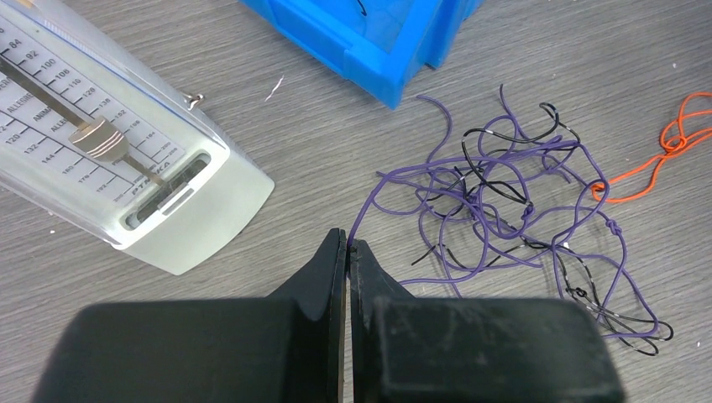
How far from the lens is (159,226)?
0.192 meters

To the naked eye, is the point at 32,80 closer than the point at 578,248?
Yes

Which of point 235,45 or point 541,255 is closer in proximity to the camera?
point 541,255

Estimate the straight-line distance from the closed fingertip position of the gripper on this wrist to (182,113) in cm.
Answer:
10.5

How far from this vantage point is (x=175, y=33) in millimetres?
297

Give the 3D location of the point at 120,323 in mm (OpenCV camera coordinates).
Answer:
(-22, 11, 33)

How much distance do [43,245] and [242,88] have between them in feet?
0.593

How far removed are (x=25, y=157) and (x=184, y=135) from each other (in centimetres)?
6.3

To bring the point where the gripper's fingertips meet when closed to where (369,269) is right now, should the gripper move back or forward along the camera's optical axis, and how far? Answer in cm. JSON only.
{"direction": "back", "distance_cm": 4.6}

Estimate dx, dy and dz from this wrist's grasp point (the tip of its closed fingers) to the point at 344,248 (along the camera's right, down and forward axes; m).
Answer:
(-0.001, -0.002, -0.024)

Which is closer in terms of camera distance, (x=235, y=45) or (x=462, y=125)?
(x=462, y=125)

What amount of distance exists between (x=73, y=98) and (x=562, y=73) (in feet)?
1.011

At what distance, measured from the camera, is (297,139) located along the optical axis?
270 millimetres

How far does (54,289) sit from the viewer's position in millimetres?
246

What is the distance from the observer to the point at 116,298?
0.800 ft

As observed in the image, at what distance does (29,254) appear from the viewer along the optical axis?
0.253 m

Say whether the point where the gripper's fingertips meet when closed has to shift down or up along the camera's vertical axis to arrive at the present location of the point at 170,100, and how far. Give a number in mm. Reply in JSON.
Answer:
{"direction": "up", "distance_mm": 65}

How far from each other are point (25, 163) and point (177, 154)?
0.061 meters

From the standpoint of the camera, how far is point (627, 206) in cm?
25.1

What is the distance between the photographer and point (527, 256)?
0.801ft

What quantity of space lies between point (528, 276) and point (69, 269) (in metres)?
0.314

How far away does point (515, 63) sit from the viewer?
0.926ft

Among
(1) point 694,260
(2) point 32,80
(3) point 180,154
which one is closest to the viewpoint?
(2) point 32,80

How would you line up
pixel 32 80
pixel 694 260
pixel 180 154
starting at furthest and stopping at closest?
pixel 694 260, pixel 180 154, pixel 32 80

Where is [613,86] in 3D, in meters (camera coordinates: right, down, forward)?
(0.197, -0.088, 0.275)

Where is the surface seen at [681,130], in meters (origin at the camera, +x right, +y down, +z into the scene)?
(0.238, -0.053, 0.263)

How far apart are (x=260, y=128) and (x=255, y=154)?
21mm
